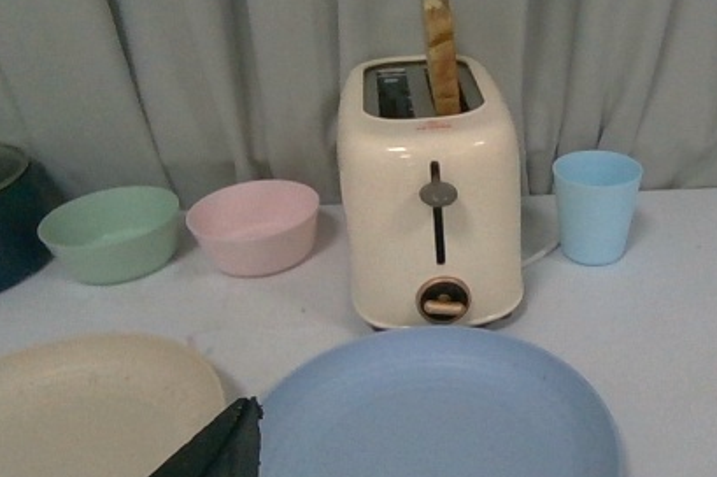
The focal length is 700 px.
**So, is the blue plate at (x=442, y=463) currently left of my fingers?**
yes

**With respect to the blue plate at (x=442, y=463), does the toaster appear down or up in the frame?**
up

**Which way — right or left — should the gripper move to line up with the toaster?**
left

